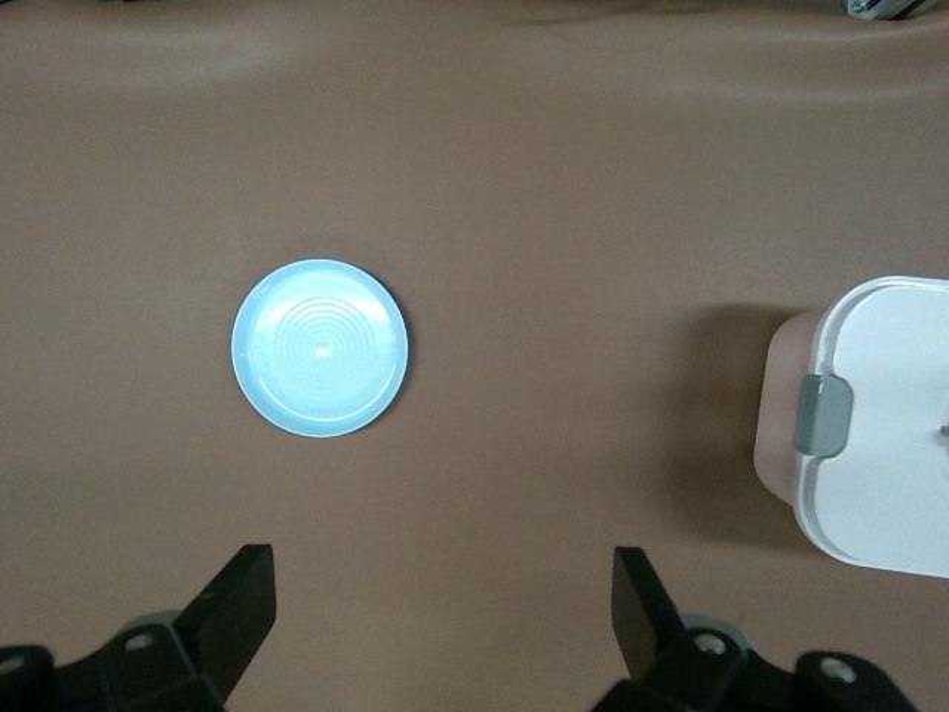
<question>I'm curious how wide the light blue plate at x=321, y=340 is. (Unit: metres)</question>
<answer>0.185</answer>
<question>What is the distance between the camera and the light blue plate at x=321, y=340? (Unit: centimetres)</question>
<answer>60.7</answer>
